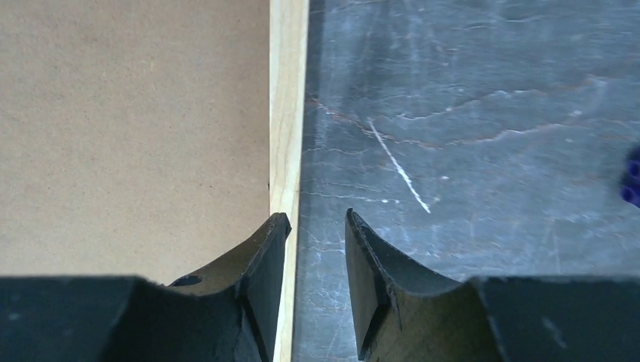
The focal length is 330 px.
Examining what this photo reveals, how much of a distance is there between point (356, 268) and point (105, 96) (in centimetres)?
14.2

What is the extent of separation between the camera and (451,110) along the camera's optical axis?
161 millimetres

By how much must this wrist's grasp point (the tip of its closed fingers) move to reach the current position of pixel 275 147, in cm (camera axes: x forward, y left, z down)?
(0.4, 1.9, -3.3)

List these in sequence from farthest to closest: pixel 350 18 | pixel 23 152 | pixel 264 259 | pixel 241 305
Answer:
pixel 23 152
pixel 350 18
pixel 264 259
pixel 241 305

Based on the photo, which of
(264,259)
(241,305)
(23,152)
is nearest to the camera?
(241,305)

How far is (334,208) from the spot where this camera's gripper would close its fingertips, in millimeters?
43

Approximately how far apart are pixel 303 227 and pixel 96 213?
0.120 metres

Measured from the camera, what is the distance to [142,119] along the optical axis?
15.9 centimetres

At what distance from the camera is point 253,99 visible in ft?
0.505

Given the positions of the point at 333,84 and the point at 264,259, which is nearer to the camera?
the point at 264,259

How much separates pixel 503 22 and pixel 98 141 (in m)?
0.200

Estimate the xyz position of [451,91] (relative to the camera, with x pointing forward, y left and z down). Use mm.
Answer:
(156, -64, -44)

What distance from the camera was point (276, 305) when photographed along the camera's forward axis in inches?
4.40

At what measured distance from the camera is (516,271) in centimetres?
21.6

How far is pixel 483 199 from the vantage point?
7.35 inches

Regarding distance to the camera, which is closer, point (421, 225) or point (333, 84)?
point (333, 84)

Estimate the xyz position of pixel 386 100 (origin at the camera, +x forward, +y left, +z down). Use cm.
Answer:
(15.9, -3.3, -4.0)

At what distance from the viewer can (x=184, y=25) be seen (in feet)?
0.453

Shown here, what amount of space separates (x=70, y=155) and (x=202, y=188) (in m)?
0.069

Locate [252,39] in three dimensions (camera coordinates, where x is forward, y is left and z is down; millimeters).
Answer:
(141, 28, -62)

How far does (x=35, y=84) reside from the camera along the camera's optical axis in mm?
151

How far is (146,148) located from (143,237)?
6.2cm

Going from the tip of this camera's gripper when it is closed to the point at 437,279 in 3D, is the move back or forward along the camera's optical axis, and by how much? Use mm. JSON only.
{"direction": "back", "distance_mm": 76}

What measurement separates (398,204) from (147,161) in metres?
0.139

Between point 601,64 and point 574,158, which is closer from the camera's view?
point 601,64

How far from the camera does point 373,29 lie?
0.143m

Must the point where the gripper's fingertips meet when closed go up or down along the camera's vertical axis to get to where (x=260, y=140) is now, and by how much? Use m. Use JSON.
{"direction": "up", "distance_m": 0.038}
